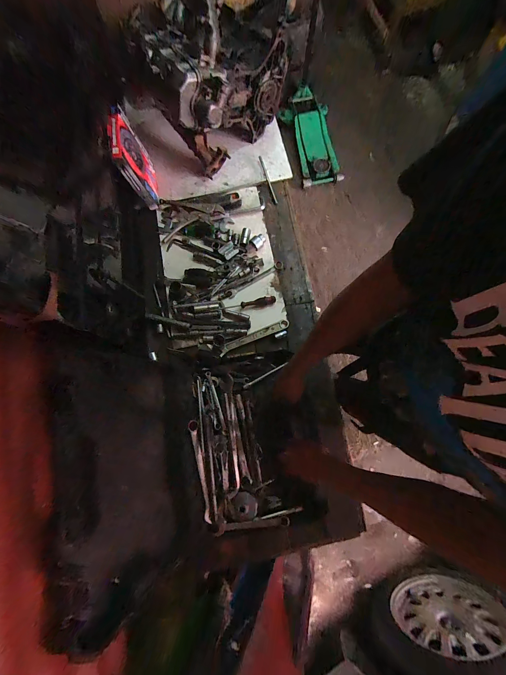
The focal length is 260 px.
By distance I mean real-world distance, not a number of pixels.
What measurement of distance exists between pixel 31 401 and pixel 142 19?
97.8 cm

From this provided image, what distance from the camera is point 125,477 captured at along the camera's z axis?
22.91 inches

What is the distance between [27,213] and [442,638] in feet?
6.462

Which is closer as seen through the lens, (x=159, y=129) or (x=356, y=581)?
(x=159, y=129)

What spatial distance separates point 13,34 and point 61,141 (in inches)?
7.68

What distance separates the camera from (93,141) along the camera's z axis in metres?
0.739

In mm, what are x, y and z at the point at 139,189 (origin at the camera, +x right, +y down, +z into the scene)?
(-360, -471, 835)

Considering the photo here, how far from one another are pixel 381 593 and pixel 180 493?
122.9 cm

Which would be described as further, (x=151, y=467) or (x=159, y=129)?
(x=159, y=129)

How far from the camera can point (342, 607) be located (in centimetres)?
122.6

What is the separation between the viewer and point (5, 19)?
0.527 m

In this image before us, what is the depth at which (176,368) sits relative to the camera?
74.9cm

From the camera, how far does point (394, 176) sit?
1541 mm

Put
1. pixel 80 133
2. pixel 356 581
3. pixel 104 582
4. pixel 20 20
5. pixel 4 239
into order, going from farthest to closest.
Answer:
pixel 356 581 → pixel 80 133 → pixel 20 20 → pixel 104 582 → pixel 4 239

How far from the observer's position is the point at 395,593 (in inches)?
46.43

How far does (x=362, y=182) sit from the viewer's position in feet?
5.363

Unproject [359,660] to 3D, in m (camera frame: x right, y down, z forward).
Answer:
(0.364, 1.103, 0.898)

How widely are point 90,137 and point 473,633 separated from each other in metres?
2.029

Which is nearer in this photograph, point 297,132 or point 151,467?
point 151,467

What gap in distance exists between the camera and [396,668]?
0.878m

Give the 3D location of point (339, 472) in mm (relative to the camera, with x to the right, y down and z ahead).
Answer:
(225, 351, 683)

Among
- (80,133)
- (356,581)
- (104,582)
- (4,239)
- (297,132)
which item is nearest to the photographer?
(4,239)

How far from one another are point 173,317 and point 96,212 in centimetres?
44.1
